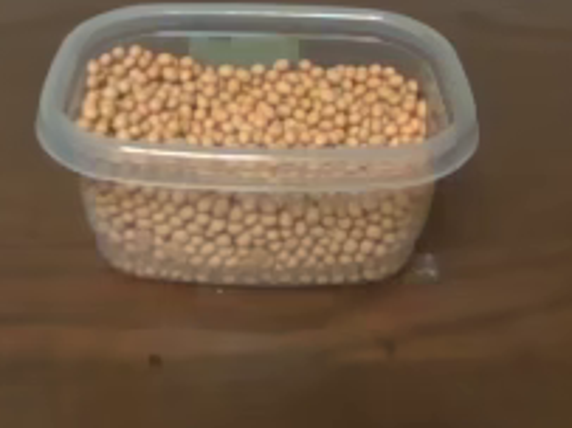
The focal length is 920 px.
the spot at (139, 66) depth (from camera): 36.6 cm
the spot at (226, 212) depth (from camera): 32.1 cm
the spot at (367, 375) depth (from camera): 32.3 cm
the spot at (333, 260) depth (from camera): 34.2 cm
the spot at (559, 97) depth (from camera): 47.8 cm
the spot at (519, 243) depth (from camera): 38.2 cm
